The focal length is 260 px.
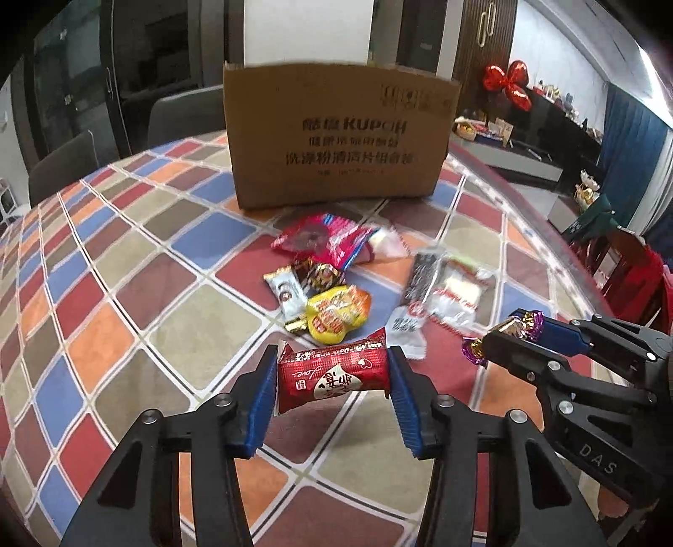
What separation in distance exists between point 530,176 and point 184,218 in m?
3.235

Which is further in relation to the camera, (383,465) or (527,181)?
(527,181)

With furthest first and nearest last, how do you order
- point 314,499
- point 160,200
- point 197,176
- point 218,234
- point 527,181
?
point 527,181
point 197,176
point 160,200
point 218,234
point 314,499

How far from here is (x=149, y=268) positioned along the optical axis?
7.95 inches

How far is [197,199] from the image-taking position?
27.6cm

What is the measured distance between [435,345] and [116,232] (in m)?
0.370

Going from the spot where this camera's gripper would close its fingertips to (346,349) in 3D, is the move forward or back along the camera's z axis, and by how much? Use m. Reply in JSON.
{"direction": "back", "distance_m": 0.018}

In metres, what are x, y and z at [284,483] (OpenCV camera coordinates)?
(-0.027, 0.109, 0.111)

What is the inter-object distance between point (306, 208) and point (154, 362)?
0.675 ft

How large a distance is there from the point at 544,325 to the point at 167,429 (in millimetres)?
188

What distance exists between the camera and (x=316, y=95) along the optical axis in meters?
0.174

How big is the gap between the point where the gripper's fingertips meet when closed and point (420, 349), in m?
0.064

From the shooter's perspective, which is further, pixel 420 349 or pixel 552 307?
pixel 552 307

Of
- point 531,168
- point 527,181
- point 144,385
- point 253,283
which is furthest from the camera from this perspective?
point 527,181

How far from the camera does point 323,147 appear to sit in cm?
21.5

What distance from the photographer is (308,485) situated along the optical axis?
111 millimetres

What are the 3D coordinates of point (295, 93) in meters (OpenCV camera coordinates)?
(-0.031, -0.158, 0.168)

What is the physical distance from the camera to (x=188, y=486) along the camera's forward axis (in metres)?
0.100

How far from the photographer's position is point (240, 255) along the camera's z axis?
0.711ft

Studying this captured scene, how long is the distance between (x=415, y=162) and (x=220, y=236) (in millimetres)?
218

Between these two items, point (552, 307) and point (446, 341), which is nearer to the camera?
point (446, 341)

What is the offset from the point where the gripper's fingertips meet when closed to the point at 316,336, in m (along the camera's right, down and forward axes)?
(-0.010, -0.003, 0.031)

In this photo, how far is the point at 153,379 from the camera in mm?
139

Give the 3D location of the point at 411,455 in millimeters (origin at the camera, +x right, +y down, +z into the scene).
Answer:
(46, 100, 124)

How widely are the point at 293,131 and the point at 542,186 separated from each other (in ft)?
11.485

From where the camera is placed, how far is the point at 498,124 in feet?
5.710

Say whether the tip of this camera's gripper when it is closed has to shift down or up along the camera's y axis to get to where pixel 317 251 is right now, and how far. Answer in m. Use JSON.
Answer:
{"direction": "up", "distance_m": 0.061}
